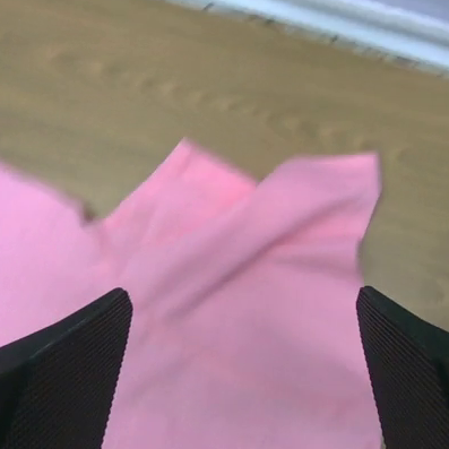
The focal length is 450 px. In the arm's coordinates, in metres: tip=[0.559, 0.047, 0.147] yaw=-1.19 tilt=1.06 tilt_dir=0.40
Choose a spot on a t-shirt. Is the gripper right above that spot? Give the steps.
T-shirt: pixel (244, 408)
Going straight down, the gripper lands at: (255, 308)
Offset right in the image: about -0.007 m
Offset up in the image: about -0.058 m
Image right, in the arm's axes = (cos(yaw), sin(yaw)) = (cos(-1.19), sin(-1.19)) = (0.372, -0.928)
Image up, in the arm's axes = (-sin(yaw), cos(yaw)) = (0.928, 0.372)
Move = offset right * image right + offset up * image up = -0.007 * (0.372, -0.928) + (-0.058) * (0.928, 0.372) = (-0.056, -0.015) m
New position = tip + move = (0.559, 0.047) + (-0.056, -0.015) = (0.503, 0.032) m
Length of the move = sqrt((-0.056)^2 + (-0.015)^2) = 0.058 m
Lined up (within 0.02 m)? 0.058 >= 0.02, so no
